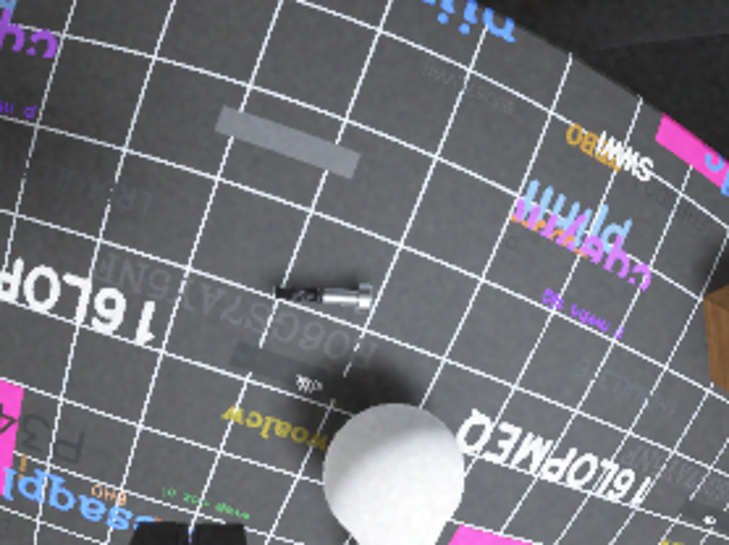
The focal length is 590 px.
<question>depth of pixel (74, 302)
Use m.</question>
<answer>about 0.181 m</answer>
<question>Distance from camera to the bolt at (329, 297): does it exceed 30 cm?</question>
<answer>no</answer>
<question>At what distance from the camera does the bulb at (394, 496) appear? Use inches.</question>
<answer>about 6.4 in</answer>
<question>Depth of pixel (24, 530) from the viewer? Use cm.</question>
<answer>about 19.9 cm</answer>
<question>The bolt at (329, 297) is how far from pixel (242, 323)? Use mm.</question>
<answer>about 31 mm</answer>
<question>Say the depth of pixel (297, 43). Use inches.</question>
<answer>about 6.8 in</answer>
